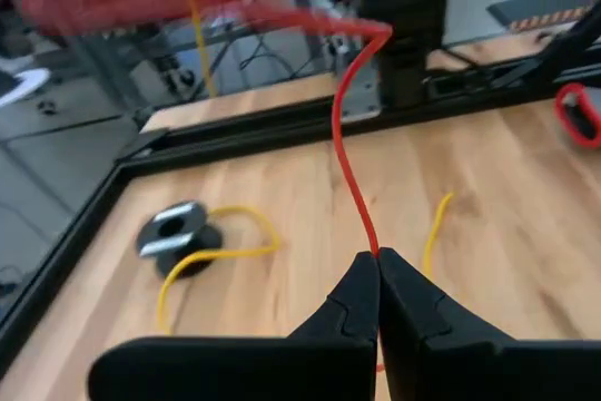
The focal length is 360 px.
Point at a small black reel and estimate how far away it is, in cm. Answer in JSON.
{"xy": [176, 234], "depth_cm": 32.7}
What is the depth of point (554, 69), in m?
0.37
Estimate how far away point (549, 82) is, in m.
0.38
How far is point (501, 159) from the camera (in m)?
0.34
